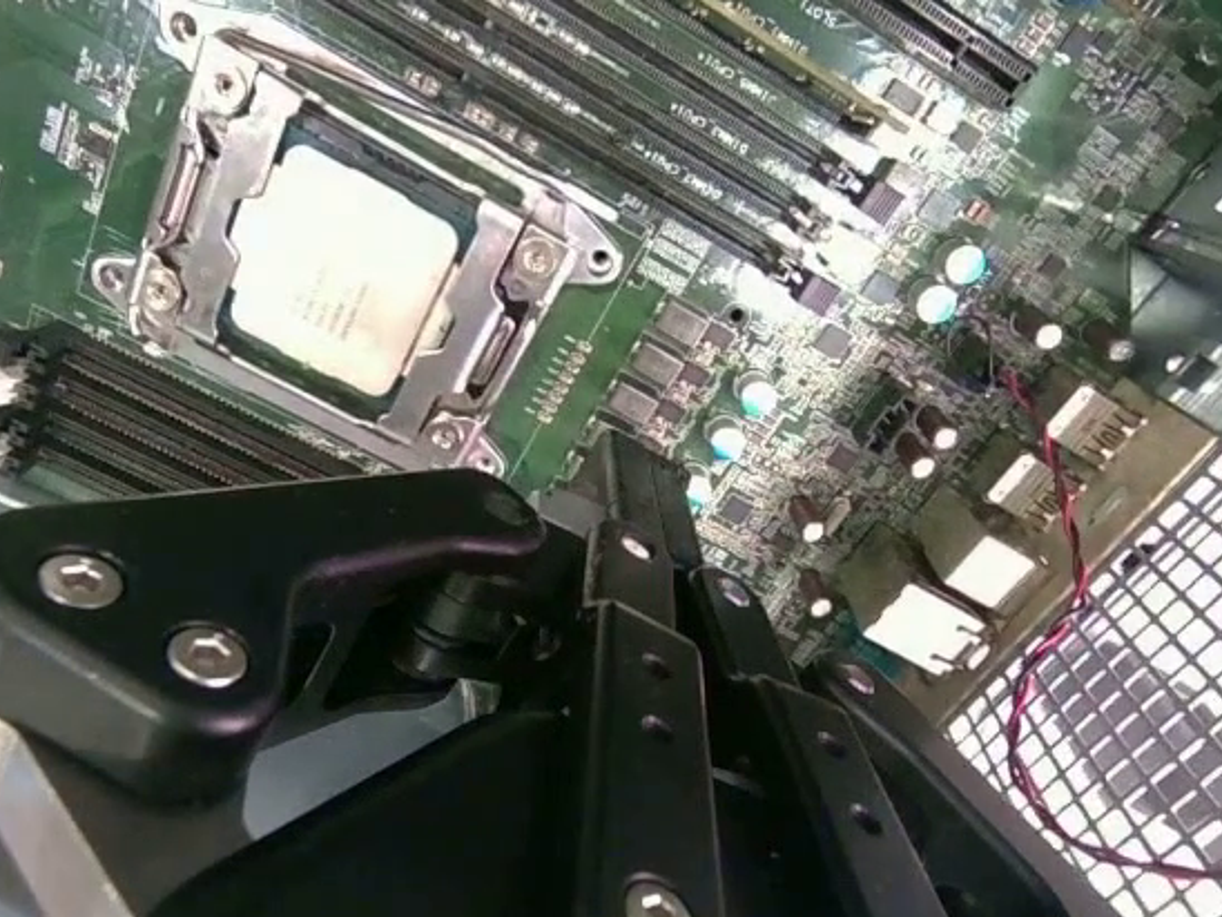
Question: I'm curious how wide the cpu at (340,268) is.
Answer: Something like 4.4 cm.

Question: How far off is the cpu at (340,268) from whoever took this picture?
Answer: Approximately 18.9 cm.

